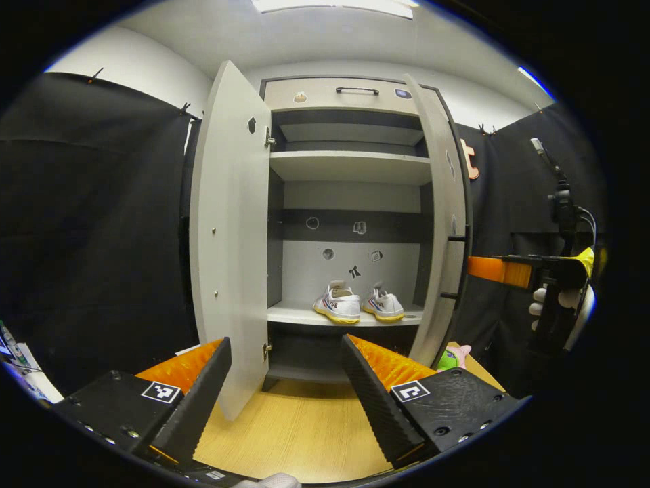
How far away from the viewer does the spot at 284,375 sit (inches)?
18.2 inches or so.
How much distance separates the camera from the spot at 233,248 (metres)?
Approximately 0.313 metres.
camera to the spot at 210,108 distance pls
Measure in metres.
Somewhere near 0.207 metres.
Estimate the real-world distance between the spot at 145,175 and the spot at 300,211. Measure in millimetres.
~693 millimetres
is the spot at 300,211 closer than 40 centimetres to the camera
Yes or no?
no
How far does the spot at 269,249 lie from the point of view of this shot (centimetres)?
Close to 55.6 centimetres.
